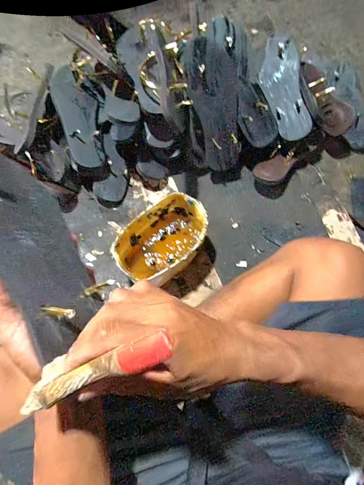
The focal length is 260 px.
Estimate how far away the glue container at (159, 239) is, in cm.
57.4
